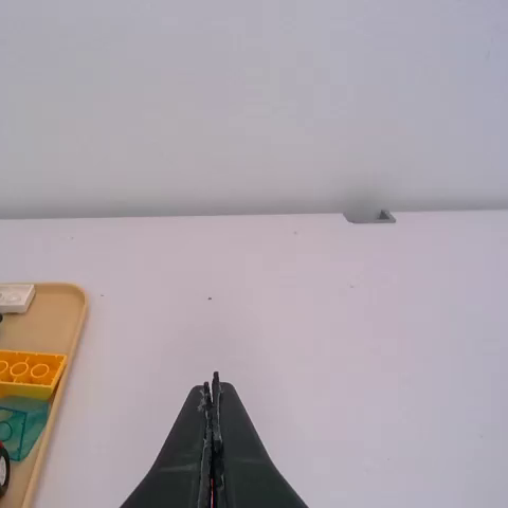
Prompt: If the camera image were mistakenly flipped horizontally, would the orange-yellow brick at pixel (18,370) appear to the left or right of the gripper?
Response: right

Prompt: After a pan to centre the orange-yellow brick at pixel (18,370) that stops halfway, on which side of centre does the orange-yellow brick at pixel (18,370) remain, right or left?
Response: left

